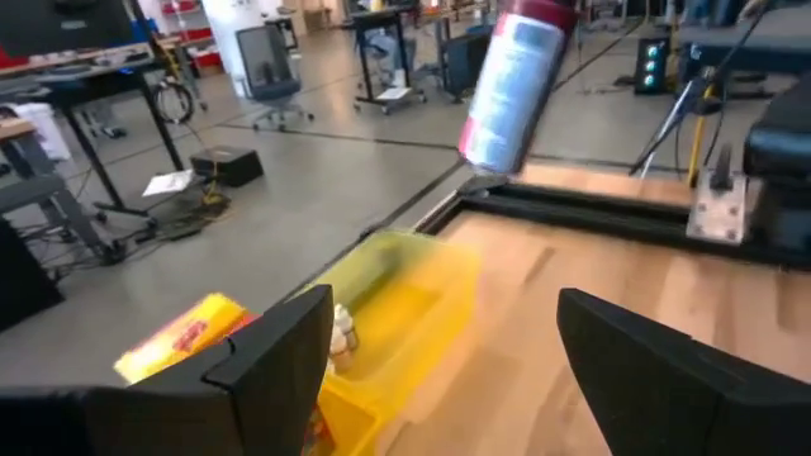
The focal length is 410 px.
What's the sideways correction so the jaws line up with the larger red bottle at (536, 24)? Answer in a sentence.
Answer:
To be in line with the larger red bottle at (536, 24), the fingertips should slide 4.2 cm right.
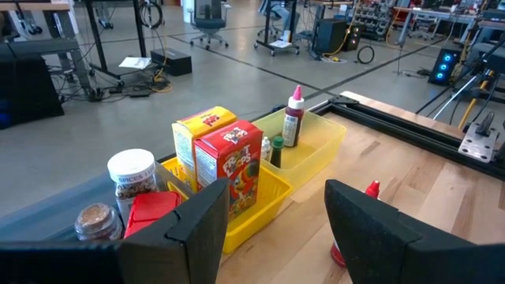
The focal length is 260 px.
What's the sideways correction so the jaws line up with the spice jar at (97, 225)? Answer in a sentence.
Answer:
To be in line with the spice jar at (97, 225), the fingertips should slide 16.7 cm left.
